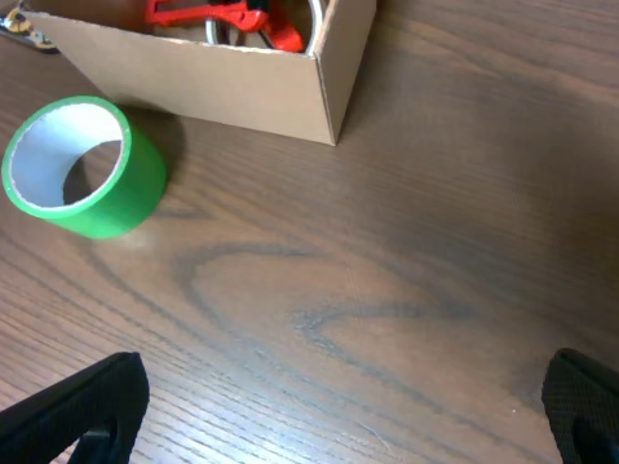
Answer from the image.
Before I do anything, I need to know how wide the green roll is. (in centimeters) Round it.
10
